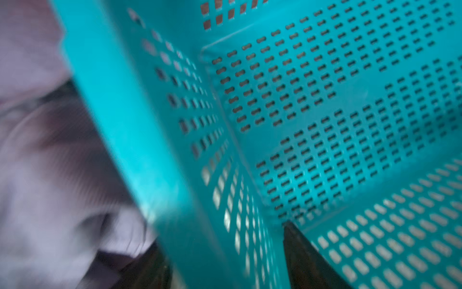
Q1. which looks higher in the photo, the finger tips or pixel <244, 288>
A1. The finger tips are higher in the photo.

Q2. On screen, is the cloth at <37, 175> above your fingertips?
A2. Yes.

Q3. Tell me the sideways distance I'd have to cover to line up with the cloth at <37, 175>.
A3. From here, 7.3 centimetres left.

